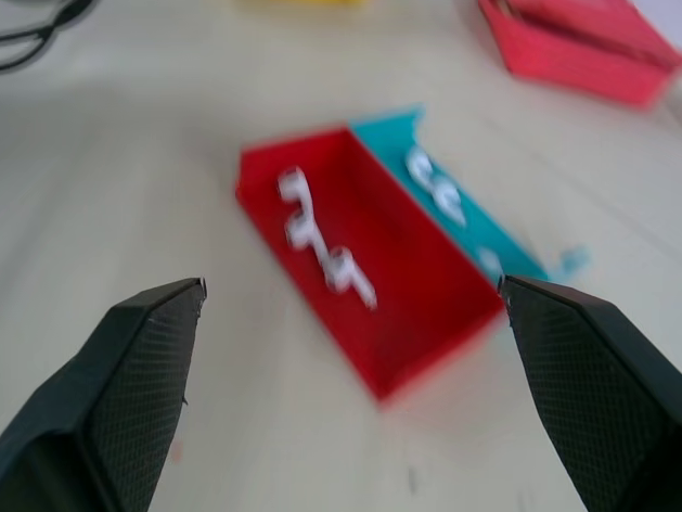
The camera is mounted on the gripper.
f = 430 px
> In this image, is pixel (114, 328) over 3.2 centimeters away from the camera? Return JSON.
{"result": true}
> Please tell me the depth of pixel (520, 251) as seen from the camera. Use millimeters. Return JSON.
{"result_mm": 298}
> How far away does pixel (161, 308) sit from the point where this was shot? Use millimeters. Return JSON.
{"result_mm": 77}
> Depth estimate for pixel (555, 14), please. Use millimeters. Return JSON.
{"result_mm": 453}
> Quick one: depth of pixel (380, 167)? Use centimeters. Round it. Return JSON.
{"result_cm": 27}
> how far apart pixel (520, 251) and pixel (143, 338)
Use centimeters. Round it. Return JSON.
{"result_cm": 28}
